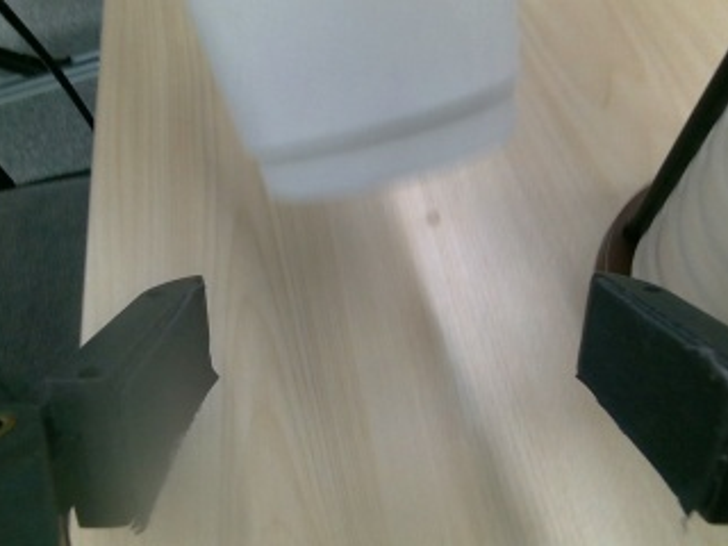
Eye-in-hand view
Operator: Which is nearest the camera out of pixel 465,237 and pixel 501,469?
A: pixel 501,469
B: pixel 465,237
Robot: A
Operator: Estimate the distance from the camera to pixel 422,396.
A: 17.2 centimetres
B: 7.8 centimetres
Robot: A
Operator: What's the camera's distance to pixel 283,280?
A: 29.3 centimetres
B: 19.6 centimetres
Robot: B
